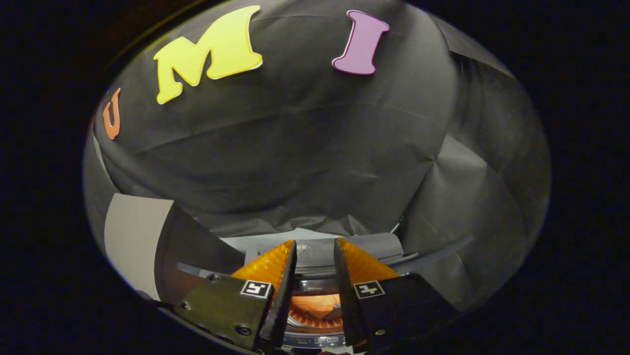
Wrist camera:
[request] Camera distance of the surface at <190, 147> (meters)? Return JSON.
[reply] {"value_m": 0.419}
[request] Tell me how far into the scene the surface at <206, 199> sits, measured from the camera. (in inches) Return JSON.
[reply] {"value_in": 24.8}
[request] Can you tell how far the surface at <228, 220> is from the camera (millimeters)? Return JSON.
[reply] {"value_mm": 787}
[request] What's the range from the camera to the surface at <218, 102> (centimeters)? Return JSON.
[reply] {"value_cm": 32.7}
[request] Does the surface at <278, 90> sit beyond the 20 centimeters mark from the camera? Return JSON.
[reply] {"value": true}
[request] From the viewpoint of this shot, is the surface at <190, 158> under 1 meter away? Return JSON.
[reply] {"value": true}
